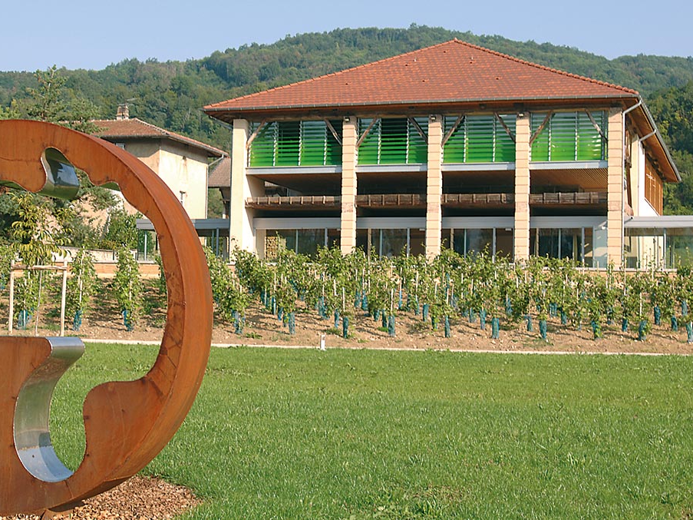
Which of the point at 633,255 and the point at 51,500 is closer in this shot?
the point at 51,500

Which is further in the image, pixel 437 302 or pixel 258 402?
pixel 437 302

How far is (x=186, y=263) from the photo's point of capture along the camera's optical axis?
6.34 metres

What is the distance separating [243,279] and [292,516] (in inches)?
798

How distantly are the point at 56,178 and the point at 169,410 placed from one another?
183cm

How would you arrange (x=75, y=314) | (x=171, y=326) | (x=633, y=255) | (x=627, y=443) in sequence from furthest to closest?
(x=633, y=255)
(x=75, y=314)
(x=627, y=443)
(x=171, y=326)

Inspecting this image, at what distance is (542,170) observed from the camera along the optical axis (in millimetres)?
38299

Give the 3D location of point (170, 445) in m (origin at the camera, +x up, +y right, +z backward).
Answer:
(-1.66, -1.57, -8.96)

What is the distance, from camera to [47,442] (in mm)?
7070

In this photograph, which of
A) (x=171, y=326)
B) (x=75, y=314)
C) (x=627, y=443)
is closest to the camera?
(x=171, y=326)

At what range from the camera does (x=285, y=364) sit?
672 inches

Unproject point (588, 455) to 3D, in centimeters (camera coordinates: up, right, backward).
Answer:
(-168, 207, -875)

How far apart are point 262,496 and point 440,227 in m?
32.3

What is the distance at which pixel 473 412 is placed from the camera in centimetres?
1138

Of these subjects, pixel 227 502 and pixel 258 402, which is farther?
pixel 258 402

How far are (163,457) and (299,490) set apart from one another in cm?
166

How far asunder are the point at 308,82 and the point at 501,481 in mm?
34436

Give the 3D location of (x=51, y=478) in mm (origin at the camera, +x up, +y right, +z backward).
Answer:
(-1472, -1994, -6716)

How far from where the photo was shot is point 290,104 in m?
38.7

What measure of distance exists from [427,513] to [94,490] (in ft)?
7.15

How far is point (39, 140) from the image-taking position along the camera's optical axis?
6.69 m

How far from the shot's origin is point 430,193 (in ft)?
126

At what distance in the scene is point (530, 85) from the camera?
37995 millimetres
